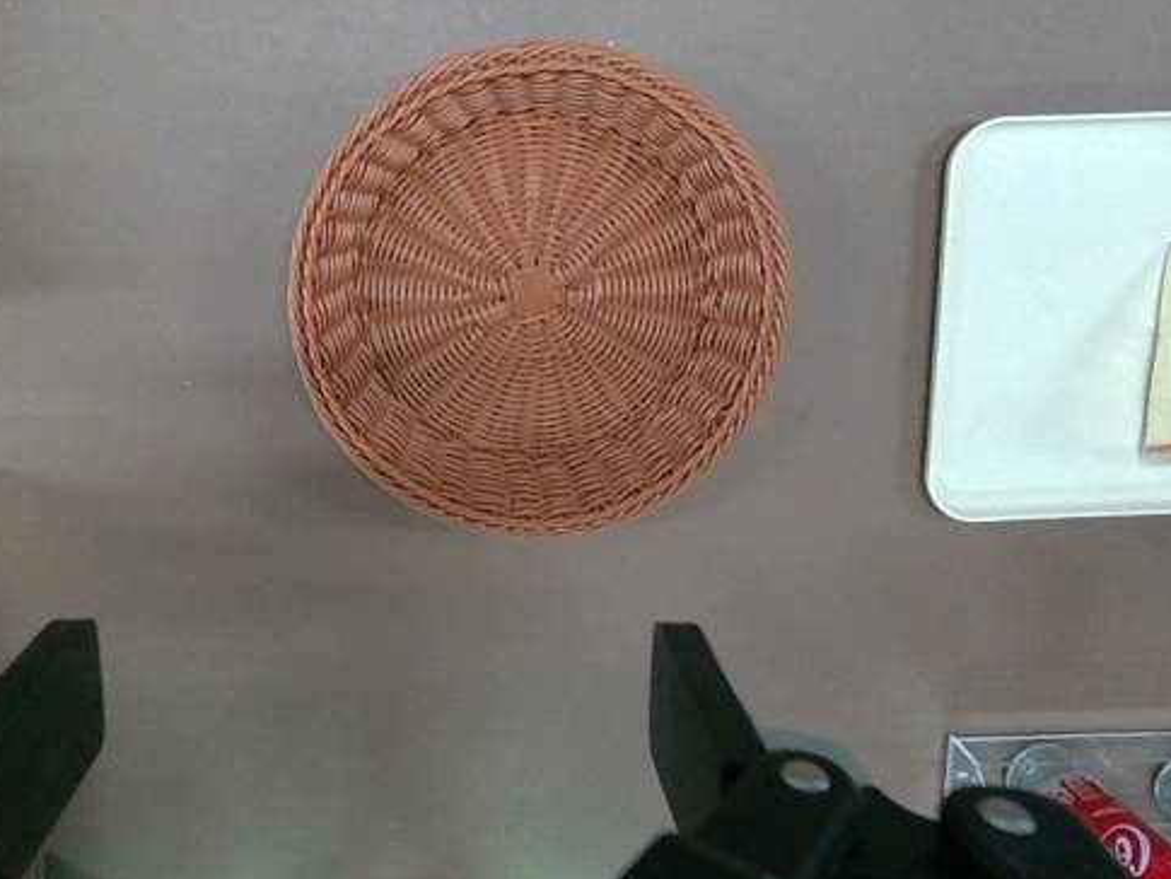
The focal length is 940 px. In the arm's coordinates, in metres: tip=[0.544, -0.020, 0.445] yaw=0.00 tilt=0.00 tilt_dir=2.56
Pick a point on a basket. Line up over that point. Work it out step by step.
Basket: at (539, 288)
Where the gripper would land: (431, 306)
Error right in the picture ≈ 0.068 m
Error up in the picture ≈ 0.011 m
Picture right, in the arm's axes = (cos(yaw), sin(yaw)) = (cos(0.00), sin(0.00)) = (1.000, 0.000)
Picture up, in the arm's axes = (-sin(yaw), cos(yaw)) = (0.000, 1.000)
Move = error right × picture right + error up × picture up = 0.068 × (1.000, 0.000) + 0.011 × (0.000, 1.000) = (0.068, 0.011) m
Target = tip + move = (0.544, -0.020) + (0.068, 0.011) = (0.612, -0.009) m
Distance to move = √(0.068² + 0.011²) = 0.069 m
Lined up already (within 0.02 m)? 0.069 ≥ 0.02, so no
